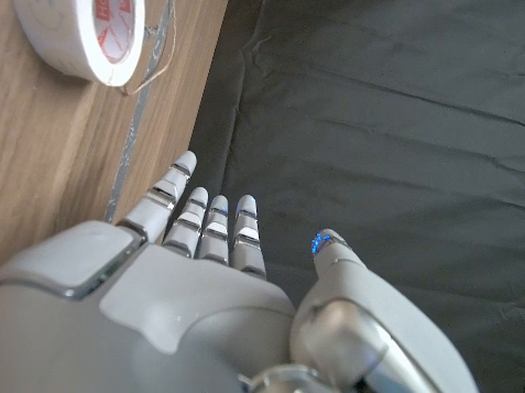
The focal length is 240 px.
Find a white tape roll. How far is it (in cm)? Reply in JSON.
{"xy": [84, 30], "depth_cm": 11.0}
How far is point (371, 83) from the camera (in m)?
0.521
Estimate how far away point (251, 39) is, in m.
0.519
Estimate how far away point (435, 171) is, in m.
0.521
